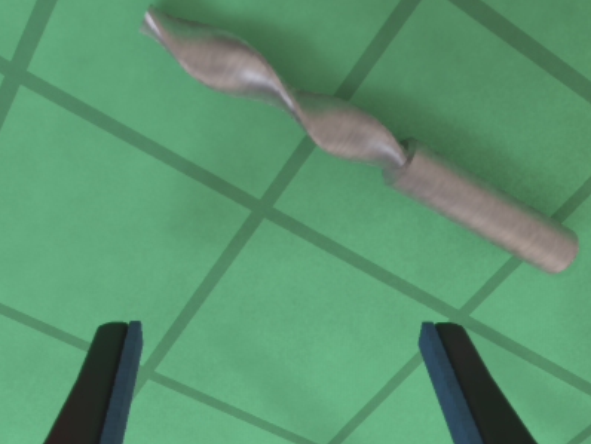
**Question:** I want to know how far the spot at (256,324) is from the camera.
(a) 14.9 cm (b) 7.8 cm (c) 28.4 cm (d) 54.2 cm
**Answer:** a

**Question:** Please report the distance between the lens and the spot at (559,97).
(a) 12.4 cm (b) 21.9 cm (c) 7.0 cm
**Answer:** a

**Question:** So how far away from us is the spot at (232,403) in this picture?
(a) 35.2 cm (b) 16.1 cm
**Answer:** b

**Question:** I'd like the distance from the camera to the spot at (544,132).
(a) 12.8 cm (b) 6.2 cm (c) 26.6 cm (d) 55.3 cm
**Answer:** a

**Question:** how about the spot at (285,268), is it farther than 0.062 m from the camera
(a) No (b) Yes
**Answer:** b

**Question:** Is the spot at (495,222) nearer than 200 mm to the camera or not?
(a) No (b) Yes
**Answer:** b

